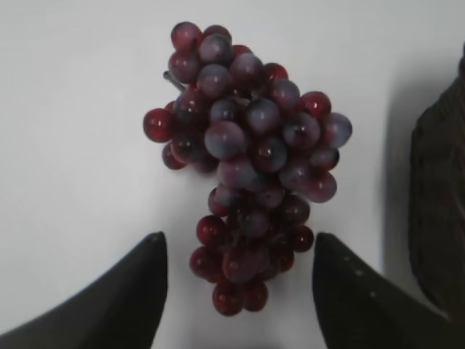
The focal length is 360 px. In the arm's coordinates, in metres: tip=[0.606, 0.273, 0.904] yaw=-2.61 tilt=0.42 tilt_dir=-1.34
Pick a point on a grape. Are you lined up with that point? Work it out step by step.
Grape: pixel (301, 131)
Going straight down, the gripper lands at: (215, 224)
Error right in the image: about 0.041 m
Error up in the image: about 0.055 m
Image right, in the arm's axes = (cos(yaw), sin(yaw)) = (cos(-2.61), sin(-2.61)) = (-0.862, -0.507)
Image up, in the arm's axes = (-sin(yaw), cos(yaw)) = (0.507, -0.862)
Move = error right * image right + error up * image up = 0.041 * (-0.862, -0.507) + 0.055 * (0.507, -0.862) = (-0.007, -0.068) m
Goal = tip + move = (0.606, 0.273) + (-0.007, -0.068) = (0.599, 0.205) m
Distance to move = sqrt((-0.007)^2 + (-0.068)^2) = 0.068 m
Lined up (within 0.02 m)? 0.068 >= 0.02, so no
